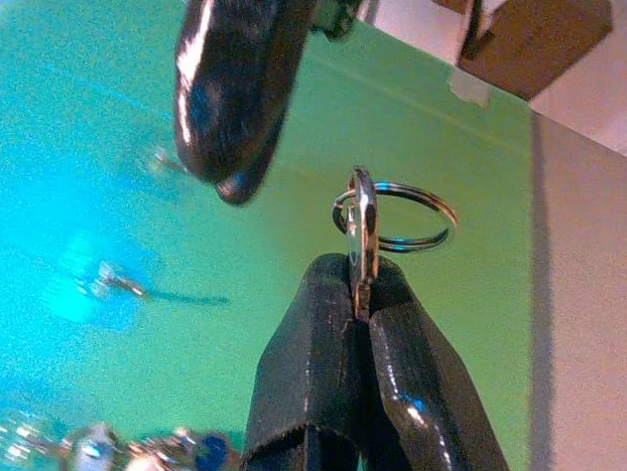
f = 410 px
Operator: Is the camera closer to the spot at (437, 113) than to the spot at (211, 327)?
Robot: no
Operator: Guess how far the spot at (595, 389) is from the lens. [cm] Just the number.
Robot: 33.3
Operator: what depth is the spot at (159, 364) at
[cm] Just the number.
Robot: 23.9
Operator: Which is farther from the spot the photo was taken from, the spot at (393, 88) or the spot at (187, 404)?
Robot: spot at (393, 88)
Operator: What's the distance from my viewpoint to the spot at (122, 406) in cm? Just the number.
Robot: 22.6
Operator: Estimate how far the spot at (187, 404) lies from the spot at (393, 88) in the physical scene. [cm] Just the number.
Robot: 31.9
